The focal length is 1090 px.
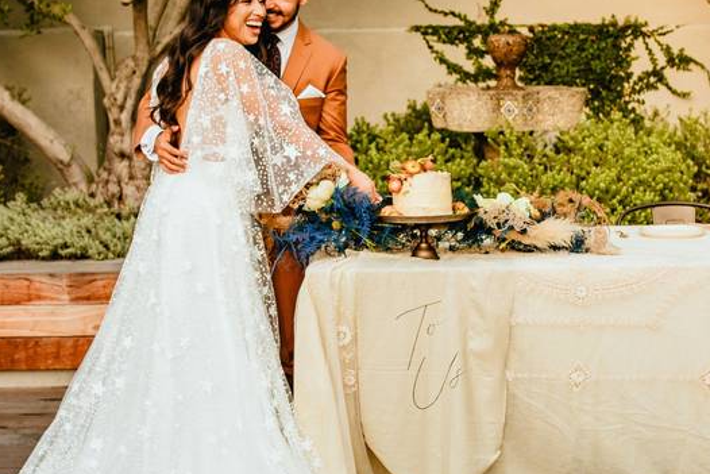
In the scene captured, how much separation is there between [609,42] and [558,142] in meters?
1.04

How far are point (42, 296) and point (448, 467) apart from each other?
2.56 metres

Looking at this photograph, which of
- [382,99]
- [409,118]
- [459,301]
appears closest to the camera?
[459,301]

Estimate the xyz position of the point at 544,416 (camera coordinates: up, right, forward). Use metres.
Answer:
(-0.56, 0.59, 3.36)

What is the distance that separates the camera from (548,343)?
11.0ft

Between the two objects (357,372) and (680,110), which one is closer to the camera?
(357,372)

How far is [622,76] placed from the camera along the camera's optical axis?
724 cm

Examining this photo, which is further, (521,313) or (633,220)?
(633,220)

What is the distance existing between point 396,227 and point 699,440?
116 cm

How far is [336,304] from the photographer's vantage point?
331cm

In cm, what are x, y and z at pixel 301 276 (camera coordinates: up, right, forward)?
(-13, -18, 364)

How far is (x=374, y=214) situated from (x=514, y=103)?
10.7ft

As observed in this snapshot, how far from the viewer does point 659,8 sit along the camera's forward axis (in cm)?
823

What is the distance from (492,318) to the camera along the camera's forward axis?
332 cm

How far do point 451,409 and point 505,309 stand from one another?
35 cm

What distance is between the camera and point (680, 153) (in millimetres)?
6221

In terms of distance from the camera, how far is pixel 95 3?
8.03 meters

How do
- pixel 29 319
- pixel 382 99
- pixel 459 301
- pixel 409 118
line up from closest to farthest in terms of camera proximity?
pixel 459 301 < pixel 29 319 < pixel 409 118 < pixel 382 99

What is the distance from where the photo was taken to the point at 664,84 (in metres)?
7.48

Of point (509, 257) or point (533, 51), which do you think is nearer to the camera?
point (509, 257)

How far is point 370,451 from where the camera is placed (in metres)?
3.42

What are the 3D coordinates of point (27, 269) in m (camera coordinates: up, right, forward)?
(-0.15, -1.53, 5.21)

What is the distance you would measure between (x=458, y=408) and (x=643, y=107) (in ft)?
15.8
